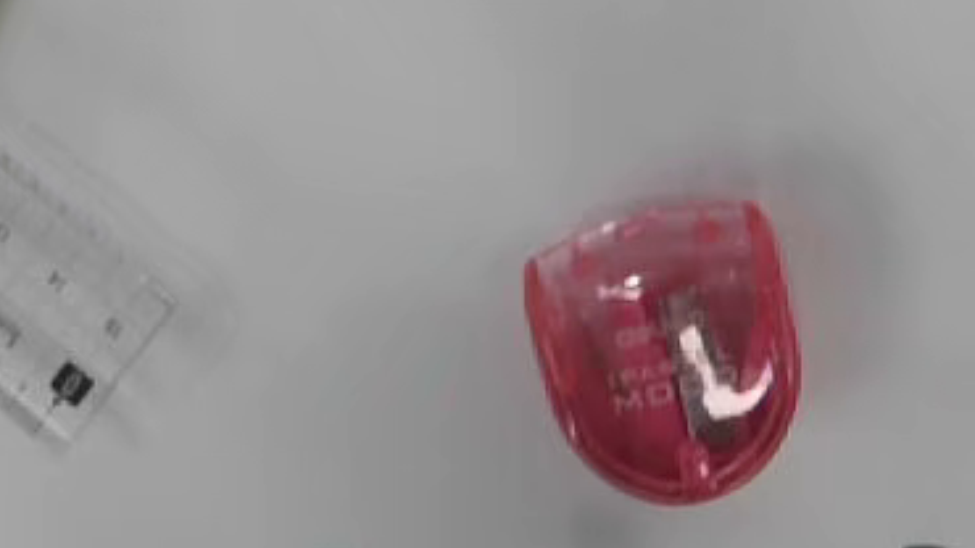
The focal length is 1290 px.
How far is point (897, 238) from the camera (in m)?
0.192
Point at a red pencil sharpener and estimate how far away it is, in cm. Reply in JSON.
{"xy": [662, 317], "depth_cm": 18.0}
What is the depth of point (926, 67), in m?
0.186
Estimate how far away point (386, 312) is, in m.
0.198
